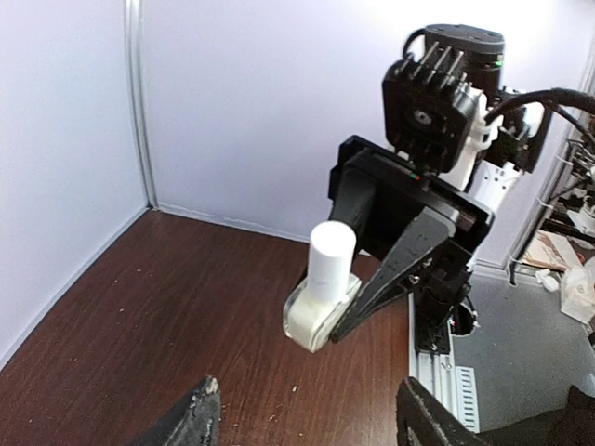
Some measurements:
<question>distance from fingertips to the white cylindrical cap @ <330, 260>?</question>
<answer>about 4.6 centimetres</answer>
